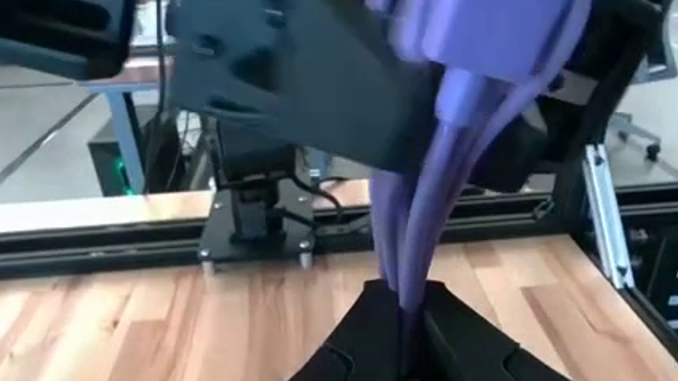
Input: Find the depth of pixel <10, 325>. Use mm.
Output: approx. 516 mm
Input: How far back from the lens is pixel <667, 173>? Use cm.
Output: approx. 253.6 cm
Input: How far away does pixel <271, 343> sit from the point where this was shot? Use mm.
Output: approx. 474 mm
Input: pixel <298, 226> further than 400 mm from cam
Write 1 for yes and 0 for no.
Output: 1
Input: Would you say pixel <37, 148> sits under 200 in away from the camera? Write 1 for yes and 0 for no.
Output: 1
